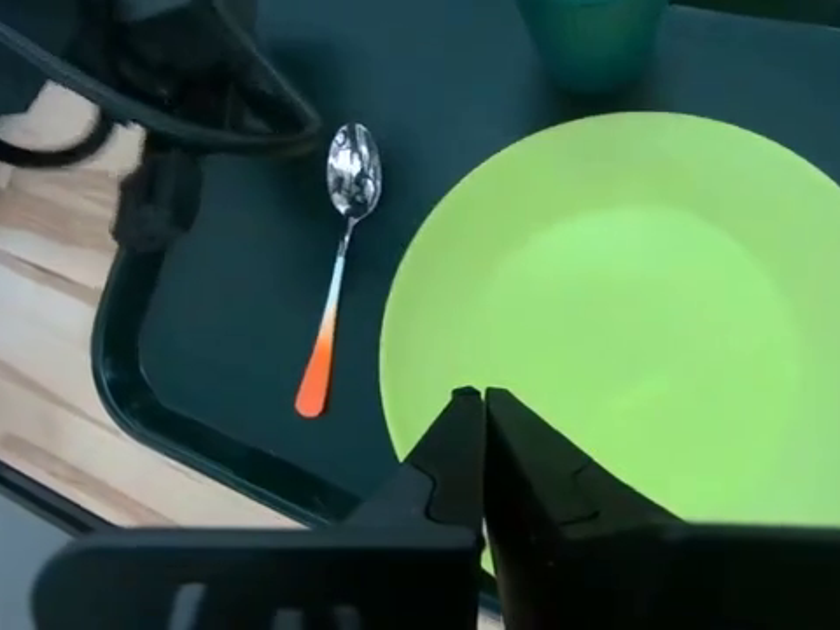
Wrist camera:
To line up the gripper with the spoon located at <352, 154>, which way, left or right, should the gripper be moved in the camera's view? Left.
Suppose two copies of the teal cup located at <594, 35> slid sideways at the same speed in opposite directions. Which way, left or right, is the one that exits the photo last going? Left.
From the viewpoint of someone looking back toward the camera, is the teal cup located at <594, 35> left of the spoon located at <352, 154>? Yes.
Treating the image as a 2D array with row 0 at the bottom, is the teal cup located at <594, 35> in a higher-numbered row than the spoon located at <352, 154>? Yes.
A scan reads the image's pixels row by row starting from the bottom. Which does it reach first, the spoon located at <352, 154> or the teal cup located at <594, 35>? The spoon.
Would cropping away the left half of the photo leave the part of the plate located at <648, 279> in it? Yes.
